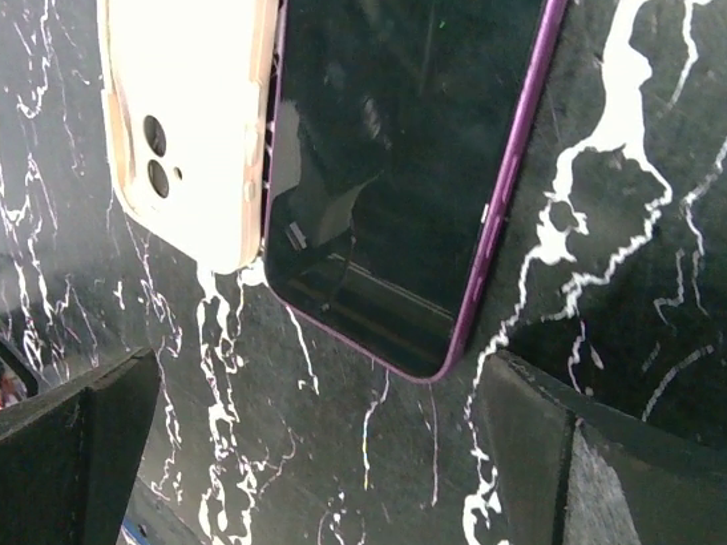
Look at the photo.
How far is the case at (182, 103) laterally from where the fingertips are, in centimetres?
left 4.7

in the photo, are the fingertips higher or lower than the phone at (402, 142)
lower

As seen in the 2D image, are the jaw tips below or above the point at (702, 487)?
above

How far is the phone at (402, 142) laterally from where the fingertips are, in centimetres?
right 2.2

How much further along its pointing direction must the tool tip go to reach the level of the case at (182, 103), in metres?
0.095

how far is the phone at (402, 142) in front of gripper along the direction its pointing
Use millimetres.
40

